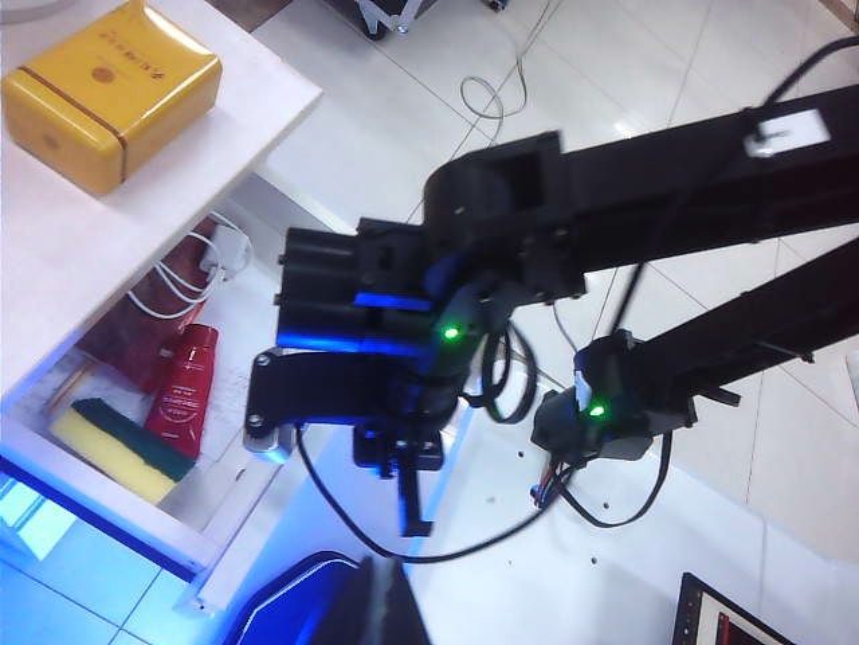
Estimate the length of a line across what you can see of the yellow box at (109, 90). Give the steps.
True span ≈ 14.4 cm
Endpoints: (33, 155), (181, 30)
Span in pixels = √((181 - 33)² + (155 - 30)²) = 194 px
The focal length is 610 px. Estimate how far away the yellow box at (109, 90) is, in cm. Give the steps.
Distance = focal length · true span / span in pixels = 610 · 14.4 / 194 = 45.3 cm
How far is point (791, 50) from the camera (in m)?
3.144
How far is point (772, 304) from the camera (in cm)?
35.1
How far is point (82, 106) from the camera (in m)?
0.412
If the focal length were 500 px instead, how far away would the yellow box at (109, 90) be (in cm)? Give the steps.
Distance = focal length · true span / span in pixels = 500 · 14.4 / 194 = 37.1 cm
